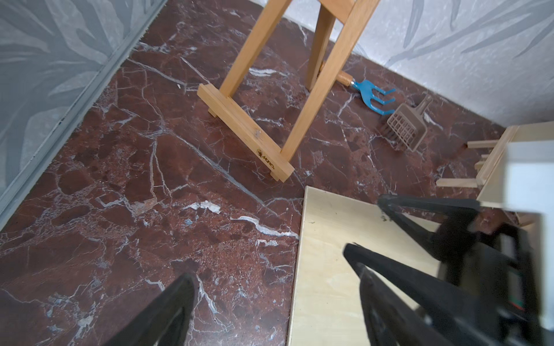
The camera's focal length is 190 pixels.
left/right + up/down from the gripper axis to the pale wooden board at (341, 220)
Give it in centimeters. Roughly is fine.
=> Right: 12 centimeters / down: 14 centimeters.
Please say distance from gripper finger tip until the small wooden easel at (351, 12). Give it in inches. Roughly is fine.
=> Roughly 10 inches.
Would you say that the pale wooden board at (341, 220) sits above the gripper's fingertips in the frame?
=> Yes.
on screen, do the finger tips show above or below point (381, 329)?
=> Above.
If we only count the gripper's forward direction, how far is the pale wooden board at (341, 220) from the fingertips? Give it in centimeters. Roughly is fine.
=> Roughly 21 centimeters.
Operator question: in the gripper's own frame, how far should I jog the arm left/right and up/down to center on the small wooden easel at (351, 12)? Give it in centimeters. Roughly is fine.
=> Right: 8 centimeters / up: 14 centimeters.
